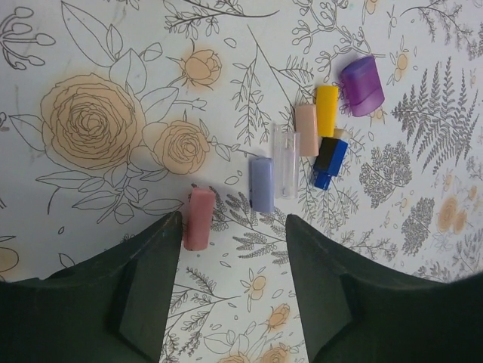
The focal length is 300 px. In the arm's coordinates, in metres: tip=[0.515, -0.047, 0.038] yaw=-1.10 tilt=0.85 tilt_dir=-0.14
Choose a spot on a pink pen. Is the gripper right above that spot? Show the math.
Pink pen: at (201, 202)
Going straight down, the gripper lands at: (216, 211)
Gap right in the picture ≈ -0.012 m
Gap up in the picture ≈ 0.009 m
Picture right, in the arm's axes = (cos(yaw), sin(yaw)) = (cos(-1.10), sin(-1.10)) = (0.454, -0.891)
Picture up, in the arm's axes = (-sin(yaw), cos(yaw)) = (0.891, 0.454)
Move = gap right × picture right + gap up × picture up = -0.012 × (0.454, -0.891) + 0.009 × (0.891, 0.454) = (0.003, 0.015) m
New position = tip + move = (0.515, -0.047) + (0.003, 0.015) = (0.518, -0.032) m
Length of the move = √(0.003² + 0.015²) = 0.015 m
Lined up (within 0.02 m)? 0.015 < 0.02, so yes
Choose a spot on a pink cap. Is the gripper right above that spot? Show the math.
Pink cap: at (306, 113)
Going straight down, the gripper lands at: (216, 211)
Gap right in the picture ≈ 0.055 m
Gap up in the picture ≈ 0.053 m
Picture right, in the arm's axes = (cos(yaw), sin(yaw)) = (cos(-1.10), sin(-1.10)) = (0.454, -0.891)
Picture up, in the arm's axes = (-sin(yaw), cos(yaw)) = (0.891, 0.454)
Move = gap right × picture right + gap up × picture up = 0.055 × (0.454, -0.891) + 0.053 × (0.891, 0.454) = (0.072, -0.025) m
New position = tip + move = (0.515, -0.047) + (0.072, -0.025) = (0.587, -0.072) m
Length of the move = √(0.072² + (-0.025)²) = 0.076 m
Lined up (within 0.02 m)? 0.076 ≥ 0.02, so no
